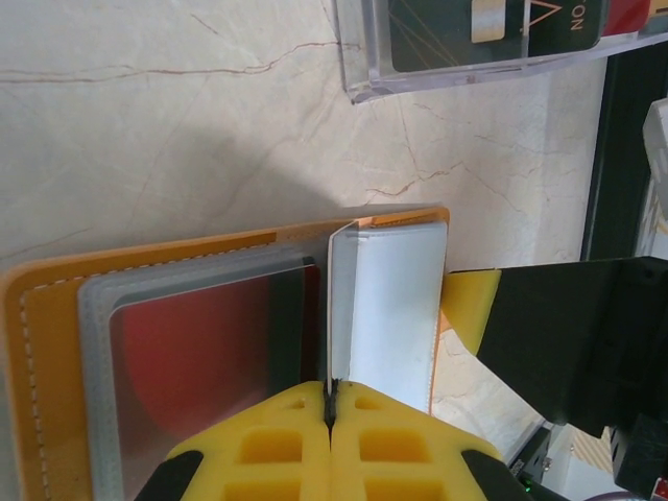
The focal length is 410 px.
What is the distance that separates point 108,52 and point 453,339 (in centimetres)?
19.6

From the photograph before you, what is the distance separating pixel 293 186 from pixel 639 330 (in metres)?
0.12

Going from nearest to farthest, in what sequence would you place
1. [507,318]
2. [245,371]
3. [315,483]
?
[315,483] → [245,371] → [507,318]

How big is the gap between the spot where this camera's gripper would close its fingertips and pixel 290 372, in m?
0.02

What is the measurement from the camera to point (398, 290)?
14.7 cm

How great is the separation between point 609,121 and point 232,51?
37.8cm

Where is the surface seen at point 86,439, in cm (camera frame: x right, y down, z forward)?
(-4.8, 3.7, 8.1)

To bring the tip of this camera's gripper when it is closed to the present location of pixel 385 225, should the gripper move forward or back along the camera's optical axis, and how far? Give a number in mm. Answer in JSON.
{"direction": "forward", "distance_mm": 50}

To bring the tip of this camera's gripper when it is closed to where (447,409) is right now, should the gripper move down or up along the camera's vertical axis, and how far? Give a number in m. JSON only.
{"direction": "down", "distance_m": 0.054}

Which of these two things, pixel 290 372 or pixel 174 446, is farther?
pixel 290 372

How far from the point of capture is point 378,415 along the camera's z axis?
0.239ft

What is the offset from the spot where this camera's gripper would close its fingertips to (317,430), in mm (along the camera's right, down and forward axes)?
(-3, -5, -25)

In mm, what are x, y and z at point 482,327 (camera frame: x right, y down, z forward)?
(59, 29, 157)

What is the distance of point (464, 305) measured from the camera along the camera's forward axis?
0.17 metres

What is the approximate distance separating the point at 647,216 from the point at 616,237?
0.05 meters

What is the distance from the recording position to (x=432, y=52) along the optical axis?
119 millimetres

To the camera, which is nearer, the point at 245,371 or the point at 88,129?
the point at 88,129

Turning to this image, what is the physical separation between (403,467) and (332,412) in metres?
0.02

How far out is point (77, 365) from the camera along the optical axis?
7.7 centimetres

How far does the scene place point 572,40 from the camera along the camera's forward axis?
4.19 inches

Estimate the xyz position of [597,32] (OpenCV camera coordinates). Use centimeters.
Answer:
(7.0, -5.7, 10.5)

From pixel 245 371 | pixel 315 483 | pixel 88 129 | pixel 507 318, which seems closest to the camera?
pixel 315 483

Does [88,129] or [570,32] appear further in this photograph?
[570,32]

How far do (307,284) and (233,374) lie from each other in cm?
3.0

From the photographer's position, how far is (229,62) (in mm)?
94

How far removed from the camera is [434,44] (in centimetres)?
11.7

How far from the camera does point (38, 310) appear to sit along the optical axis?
72 millimetres
